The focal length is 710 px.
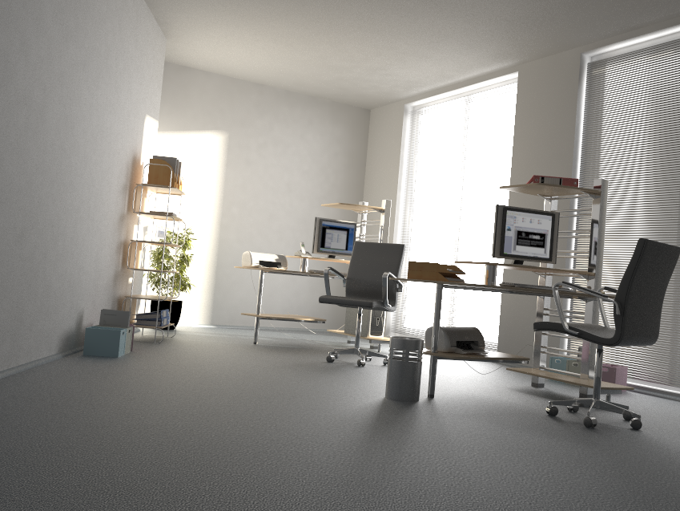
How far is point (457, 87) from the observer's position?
7929 mm

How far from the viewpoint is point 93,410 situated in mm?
3285

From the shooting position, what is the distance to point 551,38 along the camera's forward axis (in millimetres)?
6265

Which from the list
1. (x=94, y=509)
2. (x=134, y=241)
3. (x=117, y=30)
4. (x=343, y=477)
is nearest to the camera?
(x=94, y=509)

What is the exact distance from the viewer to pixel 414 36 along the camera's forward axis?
6560mm

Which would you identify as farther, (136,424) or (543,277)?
(543,277)

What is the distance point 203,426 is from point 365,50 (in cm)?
493

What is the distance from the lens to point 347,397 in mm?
4202

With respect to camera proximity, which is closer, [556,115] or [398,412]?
[398,412]

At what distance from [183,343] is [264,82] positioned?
368cm

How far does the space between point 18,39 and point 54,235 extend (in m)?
1.30

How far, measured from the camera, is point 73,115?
15.6 feet

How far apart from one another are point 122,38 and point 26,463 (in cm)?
422

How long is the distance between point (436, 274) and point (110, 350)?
2.41 m

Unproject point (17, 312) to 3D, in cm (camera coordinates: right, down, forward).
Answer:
(-184, 32, 413)

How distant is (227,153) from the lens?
28.0 ft

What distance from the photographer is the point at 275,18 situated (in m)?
6.43

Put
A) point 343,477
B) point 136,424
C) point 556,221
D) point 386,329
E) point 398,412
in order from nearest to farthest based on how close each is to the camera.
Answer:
point 343,477
point 136,424
point 398,412
point 556,221
point 386,329

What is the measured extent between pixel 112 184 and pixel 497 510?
451 centimetres

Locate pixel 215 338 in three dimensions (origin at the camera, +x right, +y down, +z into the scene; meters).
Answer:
(-1.23, 0.82, 7.07)

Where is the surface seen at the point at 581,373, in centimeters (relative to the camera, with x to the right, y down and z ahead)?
(172, 84, 500)

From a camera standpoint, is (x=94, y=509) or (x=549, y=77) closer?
(x=94, y=509)

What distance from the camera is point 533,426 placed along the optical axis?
3755 millimetres
